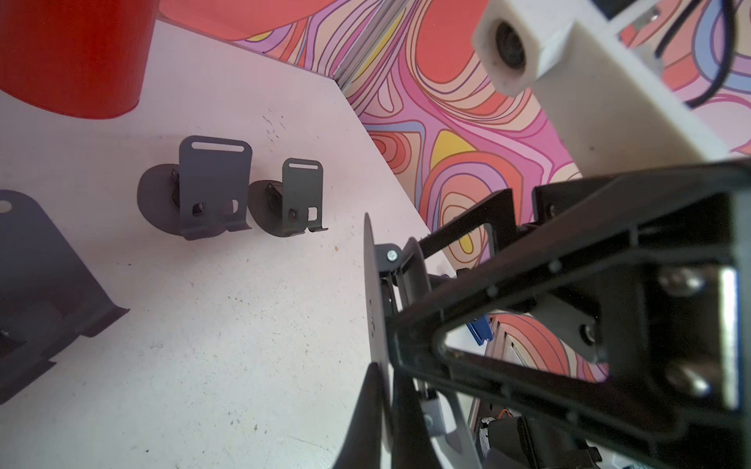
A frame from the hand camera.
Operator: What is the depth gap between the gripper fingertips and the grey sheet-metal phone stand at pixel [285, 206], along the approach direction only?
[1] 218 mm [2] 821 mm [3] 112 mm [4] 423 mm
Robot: 1
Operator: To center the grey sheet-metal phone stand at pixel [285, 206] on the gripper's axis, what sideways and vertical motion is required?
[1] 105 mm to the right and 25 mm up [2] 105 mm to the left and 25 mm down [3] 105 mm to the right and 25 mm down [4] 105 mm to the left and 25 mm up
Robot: 2
